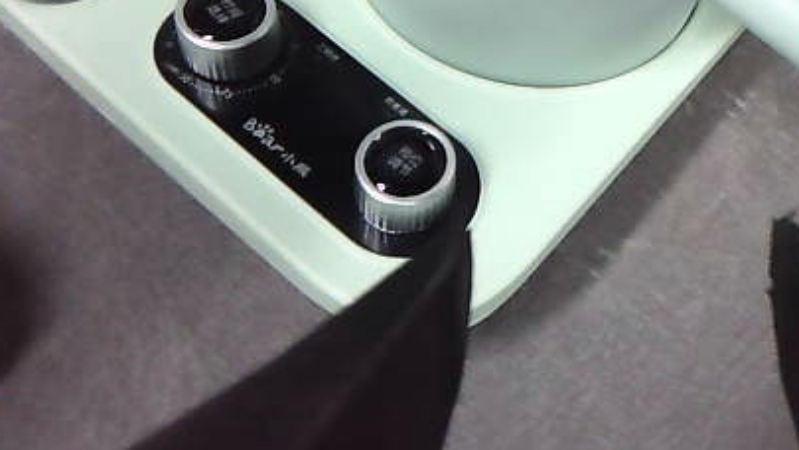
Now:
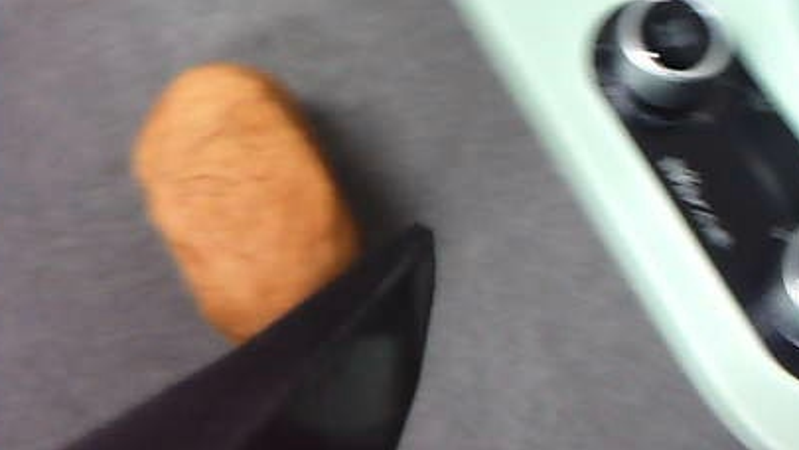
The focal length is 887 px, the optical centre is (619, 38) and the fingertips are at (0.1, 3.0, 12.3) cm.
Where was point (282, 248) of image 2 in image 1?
out of view
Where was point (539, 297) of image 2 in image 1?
[171, 288]
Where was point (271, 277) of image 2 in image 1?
out of view
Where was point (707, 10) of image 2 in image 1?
out of view
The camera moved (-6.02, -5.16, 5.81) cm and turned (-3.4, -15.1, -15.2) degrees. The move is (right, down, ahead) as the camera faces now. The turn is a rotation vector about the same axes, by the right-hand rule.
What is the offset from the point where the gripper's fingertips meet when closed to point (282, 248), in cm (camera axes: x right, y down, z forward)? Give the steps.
Same point in image 1: out of view, so can't triangulate
Depth by eye ≈ 25.7 cm
Right of the camera = (x - centre x) · depth / focal length = (282 - 619) · 25.7 / 887 = -9.8 cm
Down from the camera = (y - centre y) · depth / focal length = (248 - 38) · 25.7 / 887 = 6.1 cm
From the fingertips = (right, down, depth) - fingertips = (-9.8, 6.1, 25.7) - (0.1, 3.0, 12.3) = (-9.9, 3.1, 13.4) cm
Between the fingers? no
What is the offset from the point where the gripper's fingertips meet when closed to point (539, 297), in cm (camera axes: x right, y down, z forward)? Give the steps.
Same point in image 1: (171, 288)
Lens distortion: small
Corrected for the turn = (171, 288) rotated by (3.4, 15.1, 15.2) degrees = (400, 128)
Disparity in y = 128 - 297 = -169 px
Pixels from centre = 128 - 38 = 90 px
Depth = (focal length · move down - pixels from centre · move ahead) / disparity = (887 · (-5.16) - 90 · 5.81) / (-169) = (-4576.92 - 522.9) / (-169) = -5099.82 / (-169) = 30.2 cm
Right of the camera = (x - centre x) · depth / focal length = (539 - 619) · 30.2 / 887 = -2.7 cm
Down from the camera = (y - centre y) · depth / focal length = (297 - 38) · 30.2 / 887 = 8.8 cm
From the fingertips = (right, down, depth) - fingertips = (-2.7, 8.8, 30.2) - (0.1, 3.0, 12.3) = (-2.8, 5.8, 17.9) cm
Between the fingers? no
